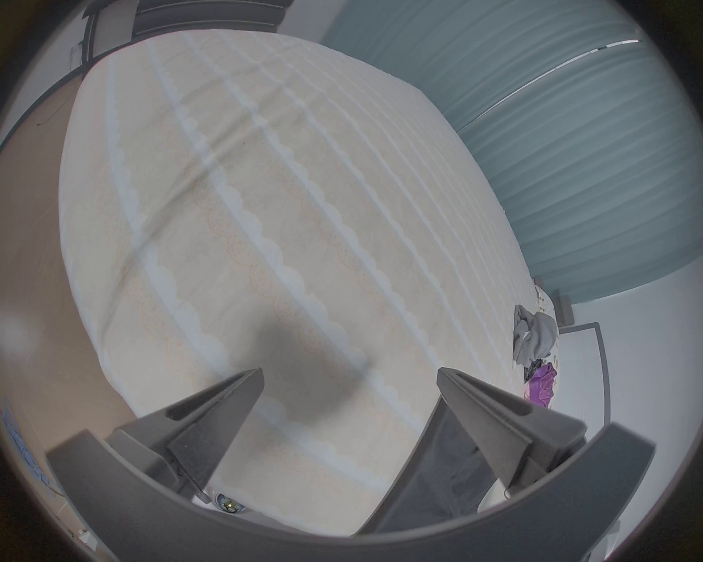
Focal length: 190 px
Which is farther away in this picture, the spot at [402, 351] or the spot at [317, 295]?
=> spot at [402, 351]
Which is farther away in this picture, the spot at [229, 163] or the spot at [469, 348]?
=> spot at [469, 348]
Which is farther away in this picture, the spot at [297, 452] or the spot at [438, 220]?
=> spot at [438, 220]
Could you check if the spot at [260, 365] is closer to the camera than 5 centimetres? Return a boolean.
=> false
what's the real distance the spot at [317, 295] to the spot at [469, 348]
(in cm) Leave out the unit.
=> 26.8
